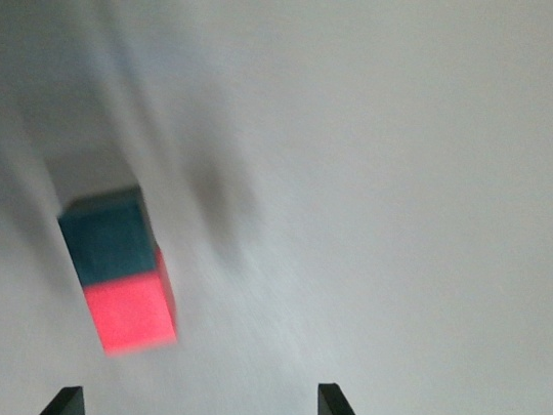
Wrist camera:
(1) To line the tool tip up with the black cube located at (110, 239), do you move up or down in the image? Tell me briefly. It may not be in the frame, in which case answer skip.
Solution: Needs to go up.
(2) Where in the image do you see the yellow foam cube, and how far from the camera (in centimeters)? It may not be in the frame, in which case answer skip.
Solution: skip
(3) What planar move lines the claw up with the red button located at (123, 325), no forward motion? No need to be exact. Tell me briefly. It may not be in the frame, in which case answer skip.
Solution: skip
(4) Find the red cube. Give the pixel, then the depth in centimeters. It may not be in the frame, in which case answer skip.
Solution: (131, 313), 18 centimeters
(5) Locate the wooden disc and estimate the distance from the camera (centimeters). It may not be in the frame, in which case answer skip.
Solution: skip
